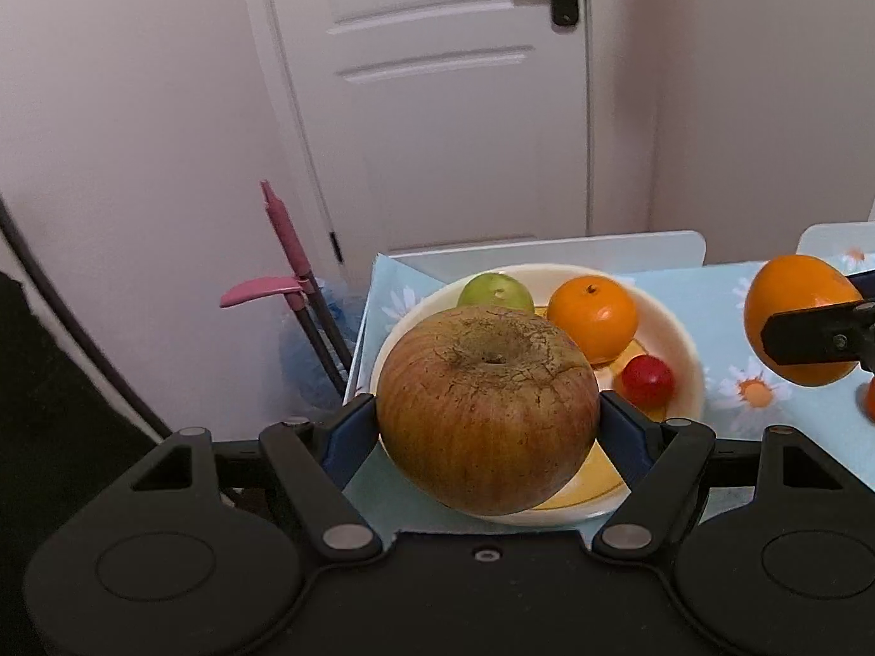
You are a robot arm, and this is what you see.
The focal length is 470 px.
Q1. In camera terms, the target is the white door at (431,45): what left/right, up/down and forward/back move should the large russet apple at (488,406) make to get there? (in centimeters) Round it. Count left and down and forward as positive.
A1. 14, -64, 92

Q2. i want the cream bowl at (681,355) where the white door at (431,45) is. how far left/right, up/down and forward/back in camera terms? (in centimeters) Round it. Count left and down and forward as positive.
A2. 26, -65, 76

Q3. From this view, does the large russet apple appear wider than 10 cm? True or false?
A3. false

